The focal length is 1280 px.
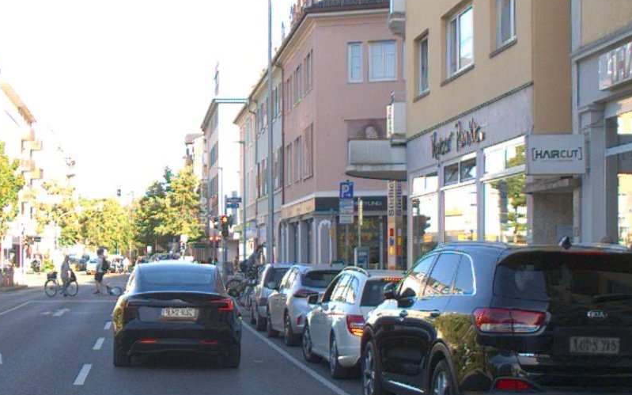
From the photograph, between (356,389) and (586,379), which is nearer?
(586,379)

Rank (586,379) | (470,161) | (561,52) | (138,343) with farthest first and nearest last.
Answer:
(470,161) → (561,52) → (138,343) → (586,379)

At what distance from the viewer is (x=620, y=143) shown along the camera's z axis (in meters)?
20.8

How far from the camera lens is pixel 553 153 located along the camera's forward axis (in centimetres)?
2068

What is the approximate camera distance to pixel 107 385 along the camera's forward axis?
614 inches

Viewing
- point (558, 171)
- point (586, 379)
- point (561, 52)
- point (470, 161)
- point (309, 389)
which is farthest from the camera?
point (470, 161)

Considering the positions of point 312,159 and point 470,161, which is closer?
point 470,161

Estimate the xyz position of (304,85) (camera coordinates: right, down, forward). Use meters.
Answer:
(-0.57, -4.80, 57.80)

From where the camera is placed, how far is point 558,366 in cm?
988

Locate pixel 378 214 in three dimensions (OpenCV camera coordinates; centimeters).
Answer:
(250, 66, 5280)

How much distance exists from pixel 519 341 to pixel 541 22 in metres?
14.6

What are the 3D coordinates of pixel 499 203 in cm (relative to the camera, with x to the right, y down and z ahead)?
(379, 12, 2719)

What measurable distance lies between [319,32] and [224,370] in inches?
1448

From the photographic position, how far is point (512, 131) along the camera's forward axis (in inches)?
990

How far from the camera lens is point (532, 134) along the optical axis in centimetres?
2368

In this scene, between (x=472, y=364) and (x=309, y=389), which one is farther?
(x=309, y=389)

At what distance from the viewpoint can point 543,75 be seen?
23694mm

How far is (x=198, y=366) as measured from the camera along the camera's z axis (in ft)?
60.1

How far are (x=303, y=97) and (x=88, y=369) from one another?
4111 cm

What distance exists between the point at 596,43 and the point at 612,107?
0.96 meters

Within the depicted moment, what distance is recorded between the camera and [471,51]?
2851cm

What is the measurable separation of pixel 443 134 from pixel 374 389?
57.9 feet

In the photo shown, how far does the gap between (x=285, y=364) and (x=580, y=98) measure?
6407mm
